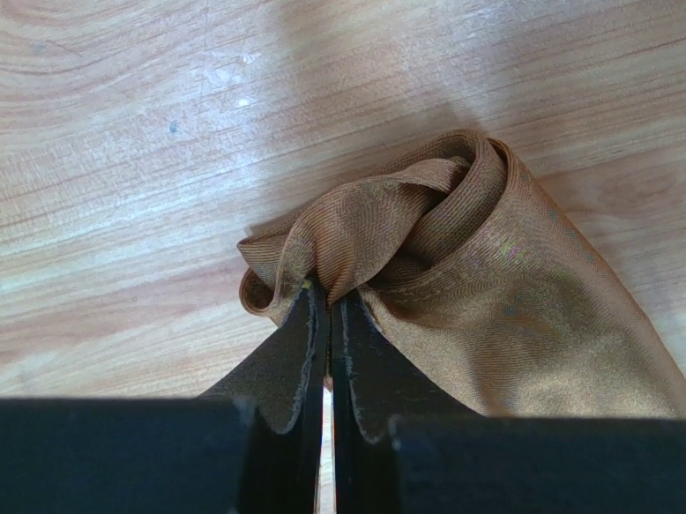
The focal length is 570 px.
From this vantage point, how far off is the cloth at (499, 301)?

The distance from the camera to the cloth is 5.9 inches.

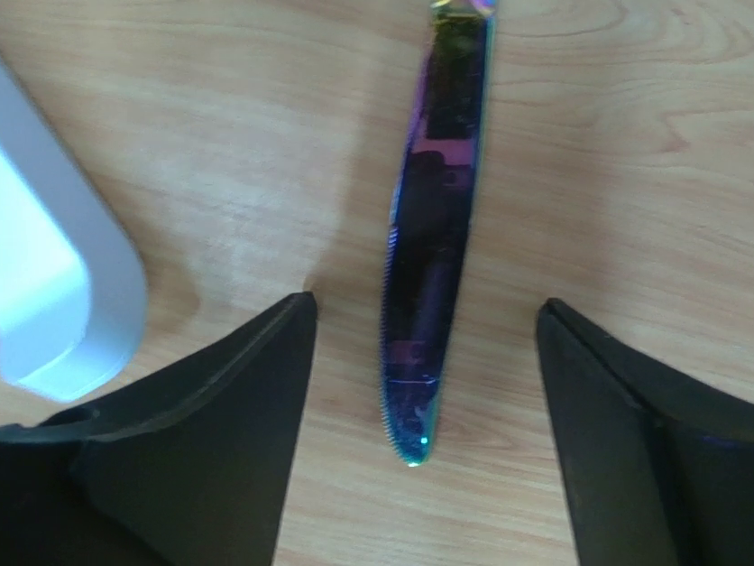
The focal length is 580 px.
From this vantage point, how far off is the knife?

The distance from the camera to the knife is 5.5 inches.

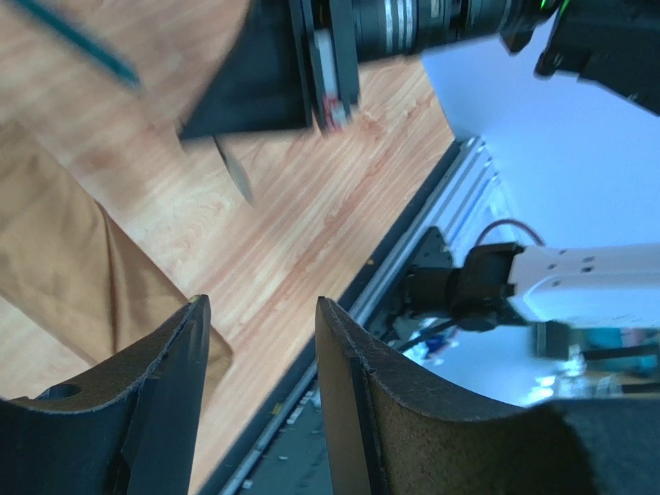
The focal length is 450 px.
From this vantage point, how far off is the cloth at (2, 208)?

The distance from the camera to the cloth at (2, 208) is 11.5 inches.

